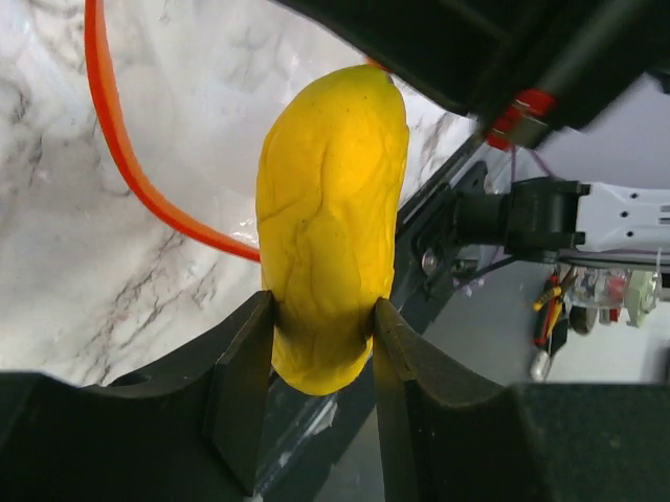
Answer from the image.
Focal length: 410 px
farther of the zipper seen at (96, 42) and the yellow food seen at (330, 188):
zipper
